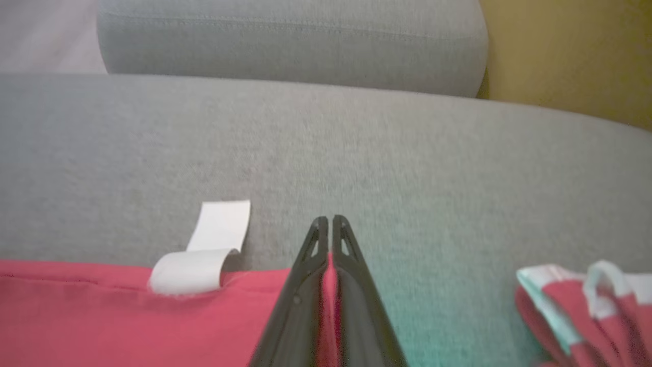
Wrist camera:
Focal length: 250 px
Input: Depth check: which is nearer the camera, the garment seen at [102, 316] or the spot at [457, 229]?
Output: the garment seen at [102, 316]
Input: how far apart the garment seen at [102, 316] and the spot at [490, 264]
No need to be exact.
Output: 18cm
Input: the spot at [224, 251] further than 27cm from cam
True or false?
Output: false
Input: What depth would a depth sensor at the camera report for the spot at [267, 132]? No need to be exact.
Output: 17cm
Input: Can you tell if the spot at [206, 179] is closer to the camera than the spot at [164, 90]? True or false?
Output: true
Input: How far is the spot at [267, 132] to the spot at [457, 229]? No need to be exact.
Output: 13cm
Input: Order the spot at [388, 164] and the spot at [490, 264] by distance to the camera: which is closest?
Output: the spot at [490, 264]
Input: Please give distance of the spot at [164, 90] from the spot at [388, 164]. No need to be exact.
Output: 18cm
